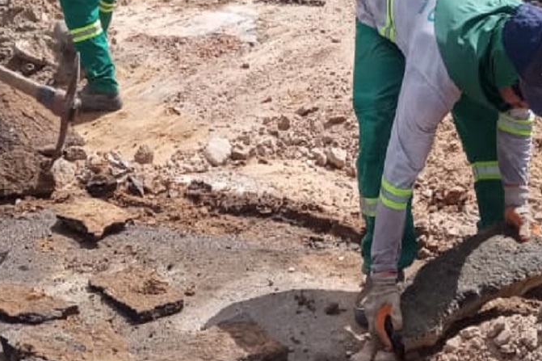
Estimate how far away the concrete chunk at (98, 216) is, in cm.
490.2
